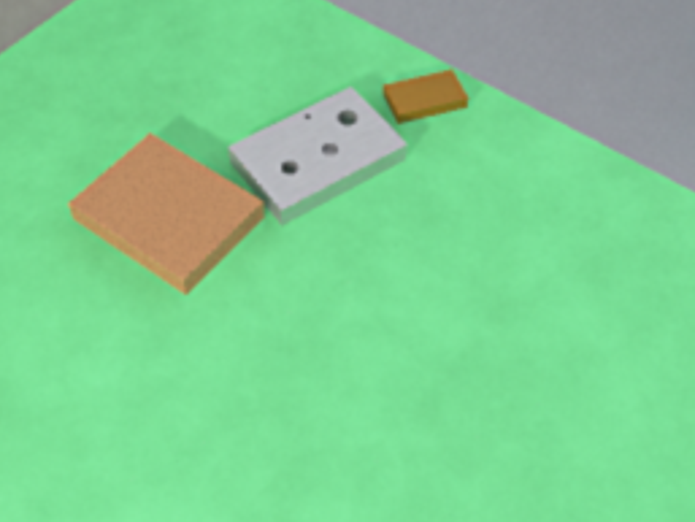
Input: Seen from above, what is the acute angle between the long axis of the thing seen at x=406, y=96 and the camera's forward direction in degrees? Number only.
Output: 69
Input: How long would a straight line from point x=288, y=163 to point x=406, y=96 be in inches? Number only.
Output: 5
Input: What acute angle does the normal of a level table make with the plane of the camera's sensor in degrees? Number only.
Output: 55
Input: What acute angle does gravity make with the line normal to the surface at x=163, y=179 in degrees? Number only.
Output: 0
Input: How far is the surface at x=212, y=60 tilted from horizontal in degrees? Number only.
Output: 0
